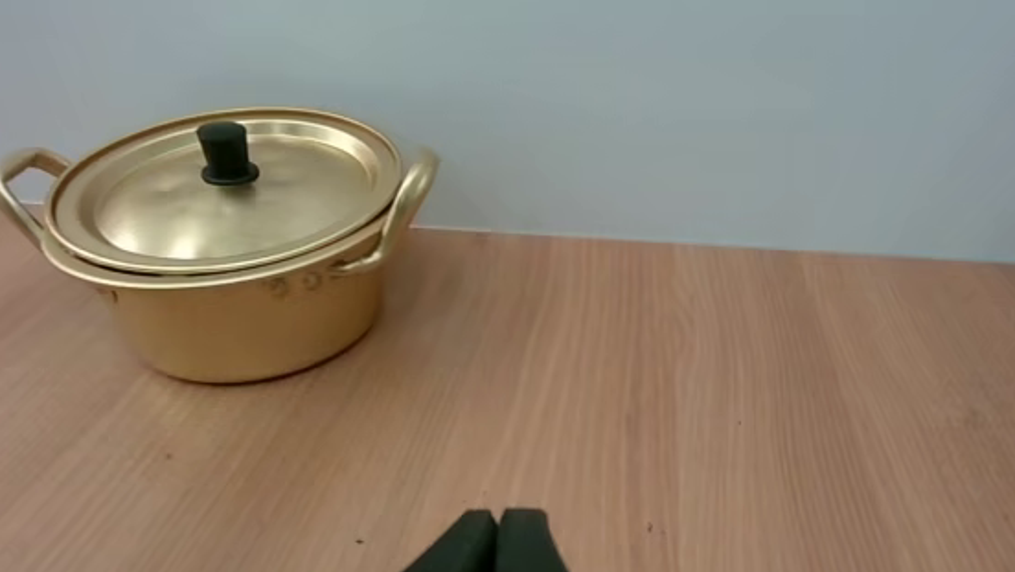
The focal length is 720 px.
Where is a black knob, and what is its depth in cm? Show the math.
Pixel: (221, 137)
Edge pixels: (224, 122), (232, 184)
Span in pixels = sqrt((232 - 224)**2 + (184 - 122)**2) = 63 px
Actual span ~ 3.0 cm
Depth = focal length * actual span / span in pixels = 720 * 3.0 / 63 = 34.3 cm
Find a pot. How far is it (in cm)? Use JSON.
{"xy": [234, 254], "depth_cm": 31.2}
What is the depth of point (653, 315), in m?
0.412
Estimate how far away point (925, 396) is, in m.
0.356
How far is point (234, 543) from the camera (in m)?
0.271
